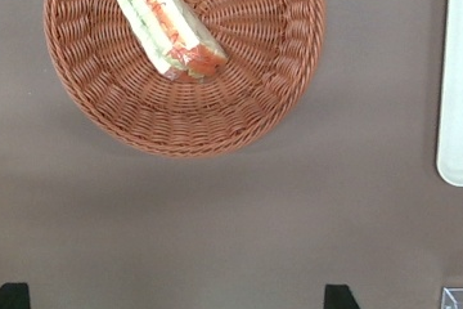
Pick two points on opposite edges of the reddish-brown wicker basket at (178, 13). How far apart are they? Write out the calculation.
Physical span ≈ 28.7 cm
Edge pixels: (45, 13), (323, 13)
Span in the image = 323 − 45 = 278 px
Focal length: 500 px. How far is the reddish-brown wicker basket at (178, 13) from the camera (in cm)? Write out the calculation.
Distance = focal length × physical span ÷ span in the image = 500 × 28.7 ÷ 278 = 51.6 cm
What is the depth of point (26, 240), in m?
0.655
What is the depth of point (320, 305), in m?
0.674
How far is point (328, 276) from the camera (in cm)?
66.1
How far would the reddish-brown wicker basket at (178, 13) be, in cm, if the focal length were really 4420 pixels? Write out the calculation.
Distance = focal length × physical span ÷ span in the image = 4420 × 28.7 ÷ 278 = 456.3 cm
